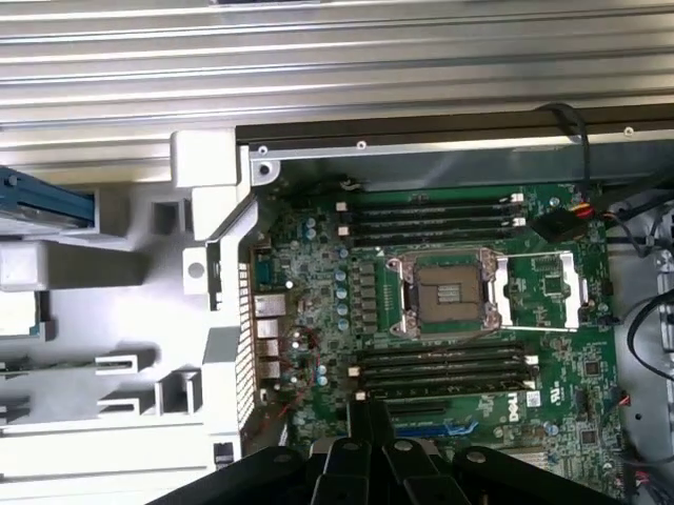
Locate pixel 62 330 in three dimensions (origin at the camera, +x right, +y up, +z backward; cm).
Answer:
(-24.4, -6.6, -36.6)

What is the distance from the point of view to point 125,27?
384 millimetres

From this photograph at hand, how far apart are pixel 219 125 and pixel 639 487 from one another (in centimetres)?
49.1

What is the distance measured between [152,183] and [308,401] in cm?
23.9

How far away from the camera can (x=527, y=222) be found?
36.2cm

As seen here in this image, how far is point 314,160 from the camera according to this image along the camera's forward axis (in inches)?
8.57

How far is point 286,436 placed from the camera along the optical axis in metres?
0.339

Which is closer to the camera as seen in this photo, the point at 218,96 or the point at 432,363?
the point at 432,363

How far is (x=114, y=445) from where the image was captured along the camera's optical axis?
0.369 m

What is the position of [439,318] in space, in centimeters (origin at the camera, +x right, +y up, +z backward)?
(8.9, -5.2, -35.5)

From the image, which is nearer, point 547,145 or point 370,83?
point 547,145

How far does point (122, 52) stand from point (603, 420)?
0.547m

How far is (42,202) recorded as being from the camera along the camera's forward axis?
10.98 inches

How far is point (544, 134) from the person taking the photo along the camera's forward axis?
21.2 centimetres

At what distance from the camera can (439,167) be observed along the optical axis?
30.0cm

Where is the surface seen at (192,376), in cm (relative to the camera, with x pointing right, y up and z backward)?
(-12.4, -10.2, -35.5)

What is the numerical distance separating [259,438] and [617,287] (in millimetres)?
336

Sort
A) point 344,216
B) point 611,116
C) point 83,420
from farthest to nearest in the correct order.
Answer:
point 83,420
point 344,216
point 611,116

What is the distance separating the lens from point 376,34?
38.6 cm

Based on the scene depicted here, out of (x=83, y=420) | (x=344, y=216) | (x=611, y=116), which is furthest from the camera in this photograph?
(x=83, y=420)

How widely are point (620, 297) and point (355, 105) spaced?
0.981 feet

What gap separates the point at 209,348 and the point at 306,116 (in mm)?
250

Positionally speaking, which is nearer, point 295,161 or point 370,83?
point 295,161
